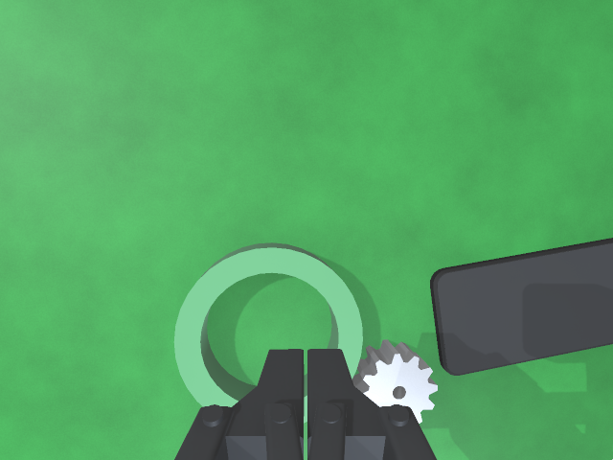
> Please tell me the depth of point [518, 325] as seen from the camera. Answer in centimetres.
Approximately 24.8 centimetres
> I'd like the distance from the camera to the gear at [394, 373]. Answer in centimetres.
Approximately 22.6 centimetres
> Where along the depth axis is the phone at [523, 307], counting from the camera (centimetres)?
Approximately 24.7 centimetres
> Say the depth of point [215, 390]. Answer in centimetres.
Approximately 21.6 centimetres
